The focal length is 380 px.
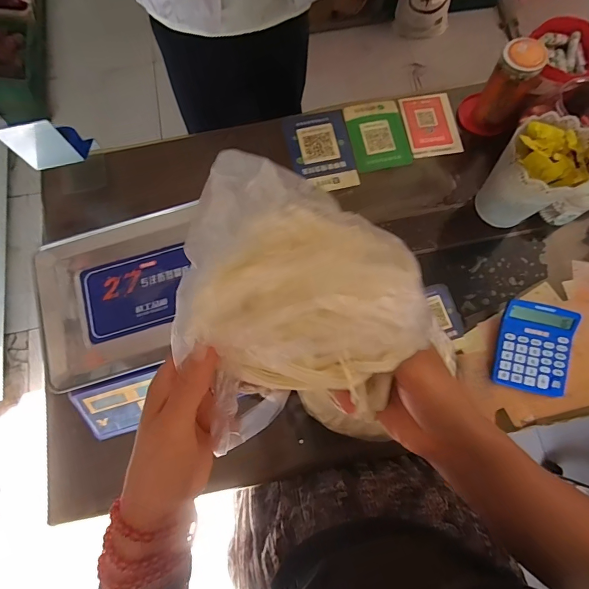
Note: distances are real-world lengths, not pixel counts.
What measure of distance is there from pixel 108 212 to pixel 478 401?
85.8cm

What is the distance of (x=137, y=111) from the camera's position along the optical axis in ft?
6.21

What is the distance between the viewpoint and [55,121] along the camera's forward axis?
171.5 centimetres

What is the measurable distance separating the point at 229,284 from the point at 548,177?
0.58m

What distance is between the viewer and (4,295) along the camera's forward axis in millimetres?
1451

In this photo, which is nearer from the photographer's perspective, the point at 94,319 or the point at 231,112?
the point at 94,319

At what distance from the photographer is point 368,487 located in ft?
1.49

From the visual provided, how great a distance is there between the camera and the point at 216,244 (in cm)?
23.0

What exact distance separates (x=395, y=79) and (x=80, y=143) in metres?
1.56

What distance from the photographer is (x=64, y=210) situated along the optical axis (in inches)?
31.72

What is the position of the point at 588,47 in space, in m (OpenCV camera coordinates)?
(0.541, -0.455, 0.697)

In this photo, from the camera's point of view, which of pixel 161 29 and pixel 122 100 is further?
pixel 122 100

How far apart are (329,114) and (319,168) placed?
13.0cm

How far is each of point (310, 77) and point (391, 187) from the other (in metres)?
1.20

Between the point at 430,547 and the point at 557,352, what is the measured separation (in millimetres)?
429

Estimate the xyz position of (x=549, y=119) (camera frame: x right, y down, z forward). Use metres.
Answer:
(0.404, -0.277, 0.600)

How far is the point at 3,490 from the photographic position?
4.465ft

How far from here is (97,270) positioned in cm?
60.4

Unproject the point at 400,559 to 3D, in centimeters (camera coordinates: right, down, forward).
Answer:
(9.9, 24.7, 35.3)

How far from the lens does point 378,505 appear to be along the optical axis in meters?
0.42

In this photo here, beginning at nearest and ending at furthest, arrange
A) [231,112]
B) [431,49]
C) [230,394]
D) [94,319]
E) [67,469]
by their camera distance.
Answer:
[230,394], [94,319], [67,469], [231,112], [431,49]

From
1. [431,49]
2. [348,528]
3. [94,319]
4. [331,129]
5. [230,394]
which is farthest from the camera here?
[431,49]
